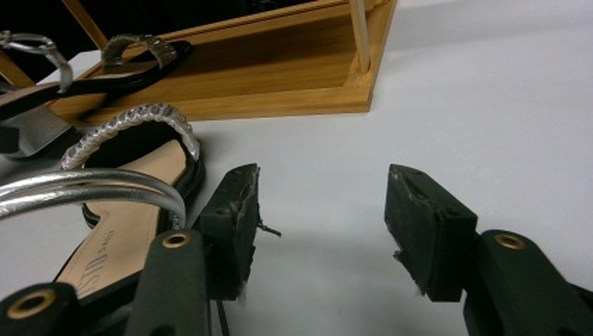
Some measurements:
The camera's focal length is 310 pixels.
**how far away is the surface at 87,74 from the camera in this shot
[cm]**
45.7 centimetres

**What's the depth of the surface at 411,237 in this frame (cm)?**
8.2 centimetres

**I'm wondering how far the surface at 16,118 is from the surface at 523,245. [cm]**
40.3 centimetres

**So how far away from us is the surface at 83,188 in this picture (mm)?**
93 millimetres

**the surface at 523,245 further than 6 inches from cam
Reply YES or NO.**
NO

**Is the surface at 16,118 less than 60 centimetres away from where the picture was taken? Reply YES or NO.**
YES

